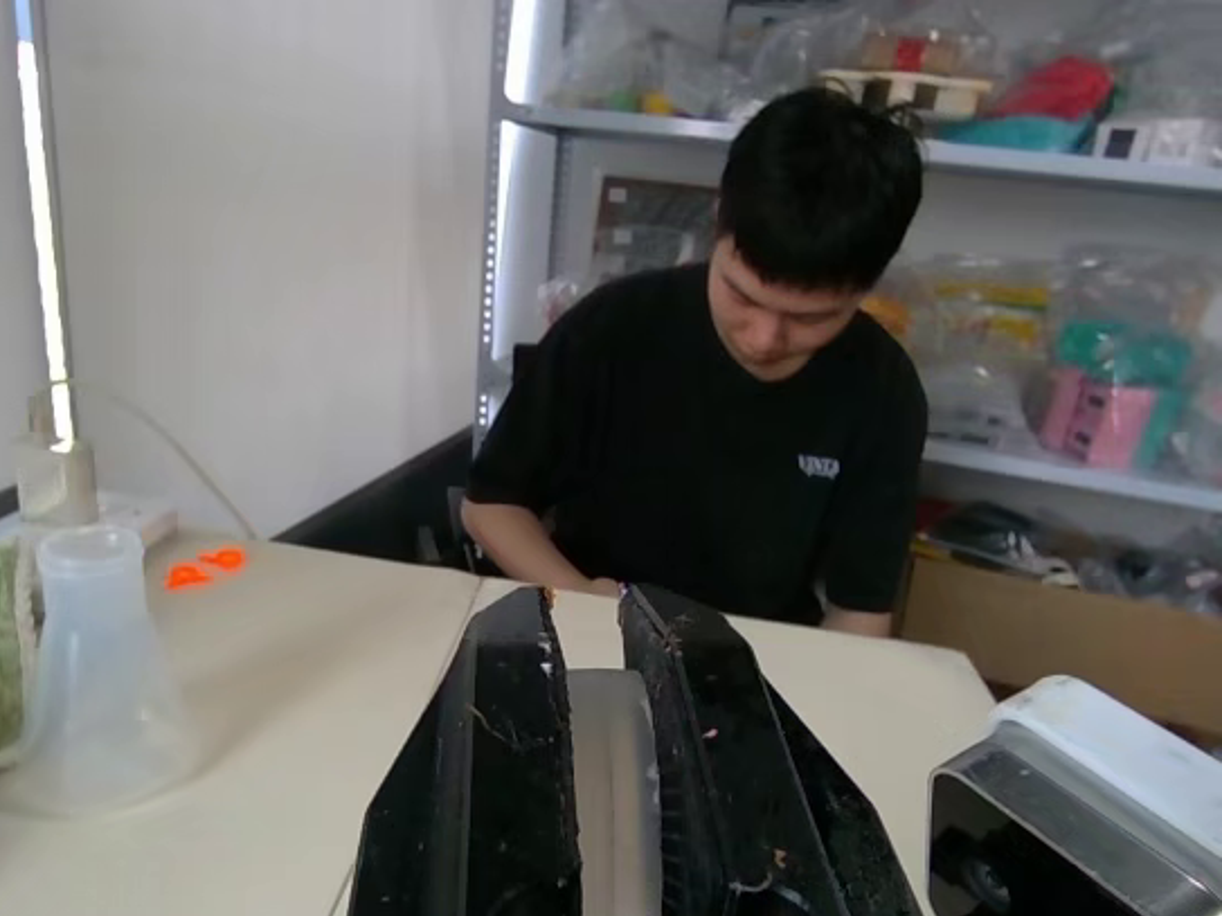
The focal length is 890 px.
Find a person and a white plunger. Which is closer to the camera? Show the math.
Person: at (739, 439), depth ~ 97.3 cm
White plunger: at (611, 854), depth ~ 7.8 cm
Compare the depths: 7.8 < 97.3
Closer to the camera: white plunger
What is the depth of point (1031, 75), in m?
1.422
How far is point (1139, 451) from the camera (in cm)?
147.5
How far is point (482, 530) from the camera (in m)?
1.040
